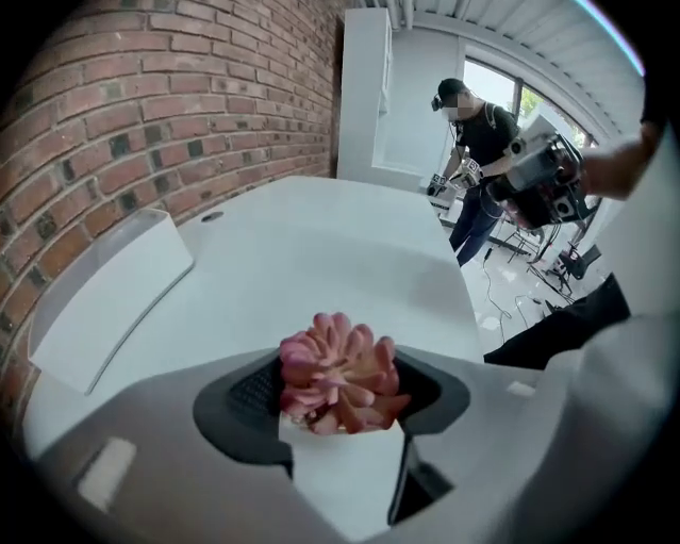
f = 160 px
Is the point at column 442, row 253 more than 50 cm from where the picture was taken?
nope

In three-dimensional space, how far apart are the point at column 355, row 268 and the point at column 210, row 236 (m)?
0.28 m

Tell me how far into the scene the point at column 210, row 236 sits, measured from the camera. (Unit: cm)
25 cm

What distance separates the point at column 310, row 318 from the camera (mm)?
153 mm

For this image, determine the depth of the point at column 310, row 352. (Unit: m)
0.08 m

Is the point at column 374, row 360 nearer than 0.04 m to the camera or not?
nope

